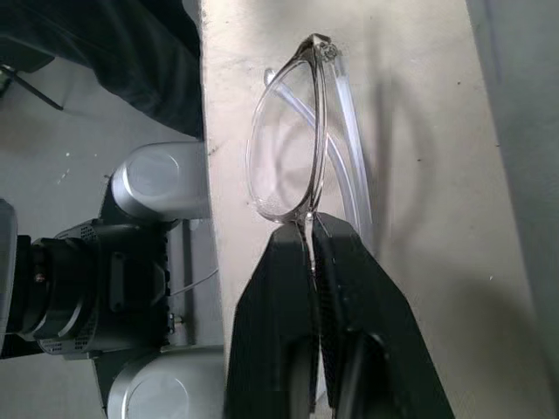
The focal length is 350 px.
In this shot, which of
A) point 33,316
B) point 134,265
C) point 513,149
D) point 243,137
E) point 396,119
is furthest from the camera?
point 134,265

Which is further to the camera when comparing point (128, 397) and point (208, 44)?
point (128, 397)

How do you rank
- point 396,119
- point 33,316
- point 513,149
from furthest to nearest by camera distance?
point 33,316 > point 396,119 > point 513,149

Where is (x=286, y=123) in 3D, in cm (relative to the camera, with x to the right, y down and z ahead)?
(0.4, -3.3, 13.4)

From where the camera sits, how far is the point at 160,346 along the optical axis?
0.340 metres

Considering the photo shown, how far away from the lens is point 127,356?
1.041 feet

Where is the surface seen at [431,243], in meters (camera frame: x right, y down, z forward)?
(0.047, 0.011, 0.102)

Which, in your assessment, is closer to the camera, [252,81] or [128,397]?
[252,81]

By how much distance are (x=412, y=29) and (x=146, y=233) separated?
0.321 m

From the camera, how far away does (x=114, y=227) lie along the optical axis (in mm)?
348

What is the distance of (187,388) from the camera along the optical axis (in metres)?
0.315

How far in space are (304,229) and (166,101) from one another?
774 millimetres

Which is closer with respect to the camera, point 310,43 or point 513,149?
point 513,149

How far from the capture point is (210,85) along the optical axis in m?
0.167

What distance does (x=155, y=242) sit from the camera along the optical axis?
36.9cm

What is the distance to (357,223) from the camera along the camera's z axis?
0.380 ft

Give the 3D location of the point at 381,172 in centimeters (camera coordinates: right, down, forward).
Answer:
(3.5, -1.2, 11.4)

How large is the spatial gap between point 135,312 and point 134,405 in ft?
0.252

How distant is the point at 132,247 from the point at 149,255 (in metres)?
0.020

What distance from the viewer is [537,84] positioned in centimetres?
8.9

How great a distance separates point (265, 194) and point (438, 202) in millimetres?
61

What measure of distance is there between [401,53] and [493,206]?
0.200 ft

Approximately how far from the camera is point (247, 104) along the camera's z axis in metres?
0.152
